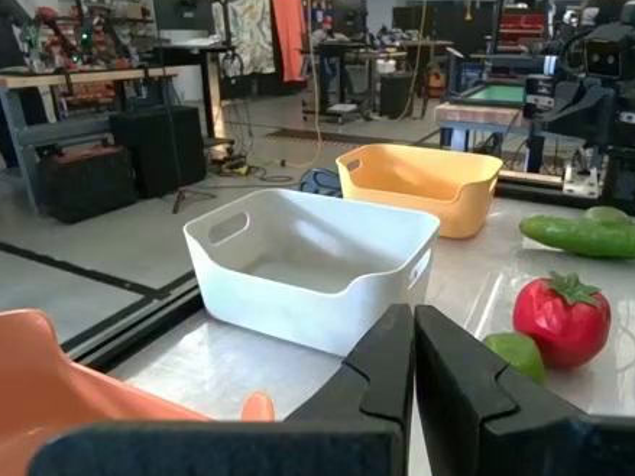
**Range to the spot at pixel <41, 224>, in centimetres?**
318.8 centimetres

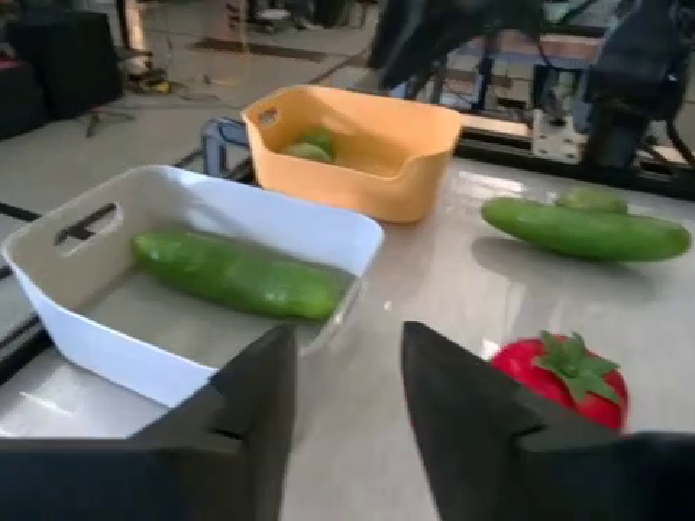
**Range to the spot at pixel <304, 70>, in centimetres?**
422.2 centimetres

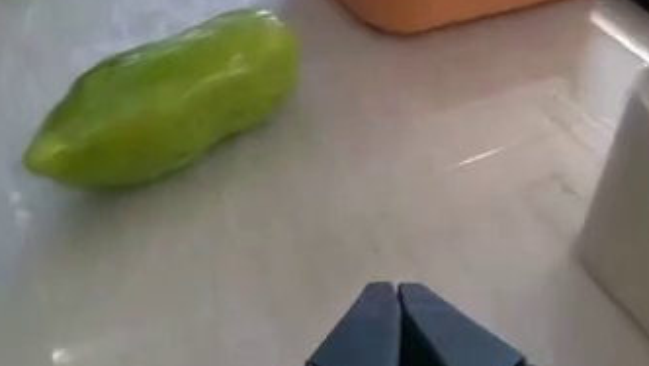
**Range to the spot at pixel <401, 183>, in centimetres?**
28.1 centimetres

